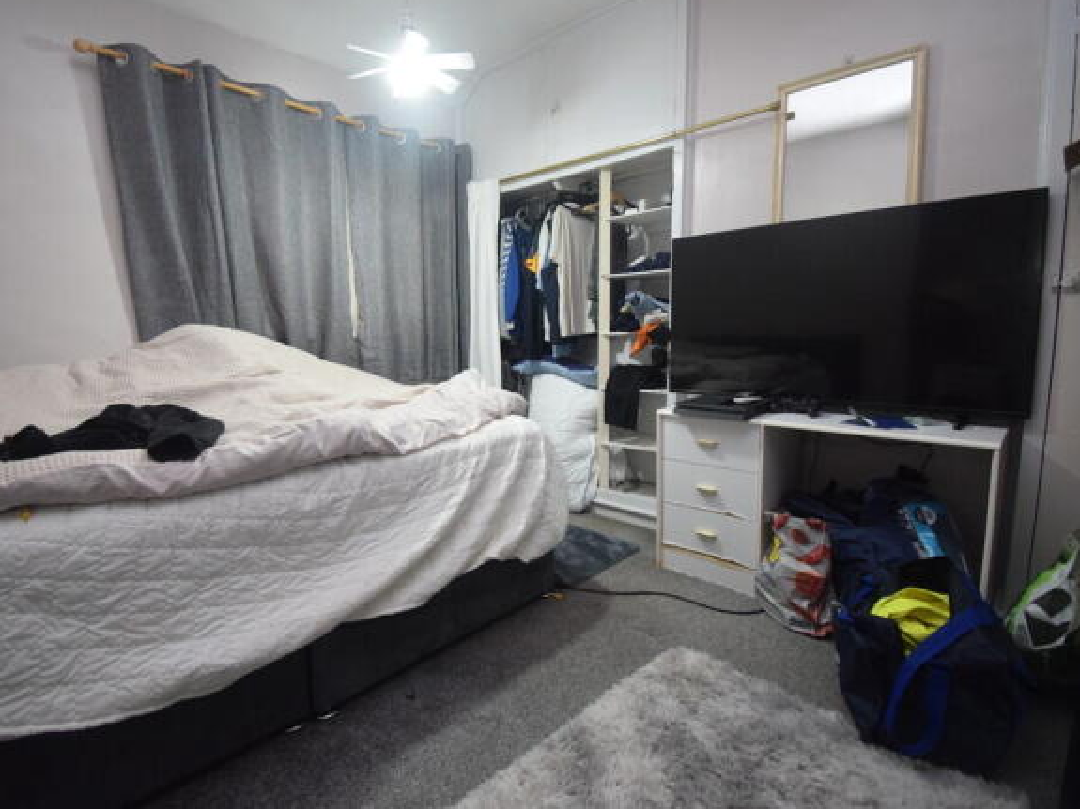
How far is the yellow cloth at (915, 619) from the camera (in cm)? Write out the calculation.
Edge pixels: (869, 611), (951, 614)
Physical size ≈ 22.9 cm
Apparent size = √((951 - 869)² + (614 - 611)²) = 82 px
Focal length ≈ 510 px
Depth = focal length × physical size / apparent size = 510 × 22.9 / 82 = 142.4 cm
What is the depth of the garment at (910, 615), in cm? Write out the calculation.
Edge pixels: (869, 612), (951, 615)
Physical size ≈ 22.9 cm
Apparent size = √((951 - 869)² + (615 - 612)²) = 82 px
Depth = focal length × physical size / apparent size = 510 × 22.9 / 82 = 142.4 cm
